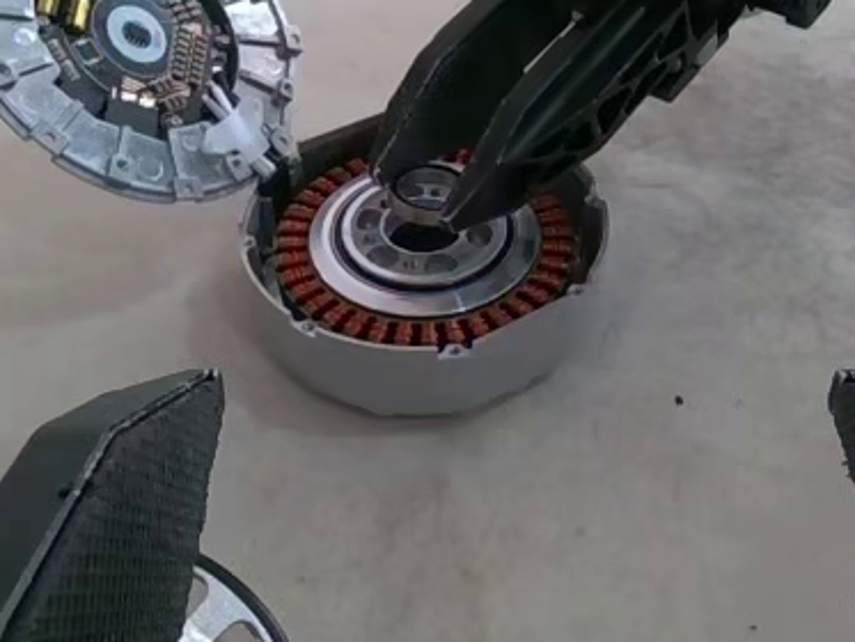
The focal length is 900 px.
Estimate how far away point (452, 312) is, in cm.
21.5
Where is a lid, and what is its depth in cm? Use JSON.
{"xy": [118, 26], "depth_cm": 22.3}
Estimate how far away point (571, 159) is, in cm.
21.1
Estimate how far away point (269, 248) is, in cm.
24.0
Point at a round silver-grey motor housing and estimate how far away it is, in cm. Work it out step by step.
Pixel: (383, 377)
Endpoints: (241, 232), (588, 318)
Size in the image = √((588 - 241)² + (318 - 232)²) = 357 px
True size ≈ 9.0 cm
Depth = focal length × true size / size in the image = 900 × 9.0 / 357 = 22.7 cm
